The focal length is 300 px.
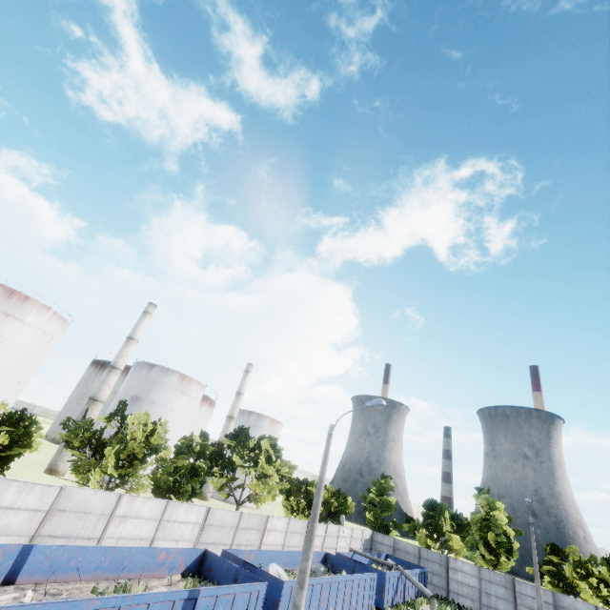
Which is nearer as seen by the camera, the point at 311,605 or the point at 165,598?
the point at 165,598

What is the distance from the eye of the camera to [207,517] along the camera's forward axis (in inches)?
754

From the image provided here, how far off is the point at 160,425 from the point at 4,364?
28351mm

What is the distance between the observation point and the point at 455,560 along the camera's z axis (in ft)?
105

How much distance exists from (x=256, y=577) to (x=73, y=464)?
1266cm

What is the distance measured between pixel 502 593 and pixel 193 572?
1231 inches

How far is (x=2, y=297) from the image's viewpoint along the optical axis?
34.4 metres

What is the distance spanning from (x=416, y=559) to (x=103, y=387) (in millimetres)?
44786

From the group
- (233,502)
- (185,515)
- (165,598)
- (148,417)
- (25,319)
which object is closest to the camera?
(165,598)

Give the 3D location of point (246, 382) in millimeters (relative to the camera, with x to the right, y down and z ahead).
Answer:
(-12180, 16141, 63375)

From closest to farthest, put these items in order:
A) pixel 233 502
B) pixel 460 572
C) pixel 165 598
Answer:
1. pixel 165 598
2. pixel 460 572
3. pixel 233 502

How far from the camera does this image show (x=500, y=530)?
107ft

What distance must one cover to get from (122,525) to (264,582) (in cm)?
776

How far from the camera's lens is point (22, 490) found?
12.4 metres

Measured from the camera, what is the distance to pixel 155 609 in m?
9.73

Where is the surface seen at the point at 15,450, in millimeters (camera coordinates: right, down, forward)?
(-13486, 6776, 14219)

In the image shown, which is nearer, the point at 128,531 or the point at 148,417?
the point at 128,531

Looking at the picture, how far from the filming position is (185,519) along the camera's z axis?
59.4 feet

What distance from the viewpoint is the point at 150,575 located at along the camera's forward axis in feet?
44.8

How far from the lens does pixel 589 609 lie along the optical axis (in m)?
25.9

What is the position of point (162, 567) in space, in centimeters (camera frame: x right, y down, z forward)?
(-660, 1215, 1412)

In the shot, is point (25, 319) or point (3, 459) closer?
point (3, 459)

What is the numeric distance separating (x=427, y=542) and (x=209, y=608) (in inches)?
1488
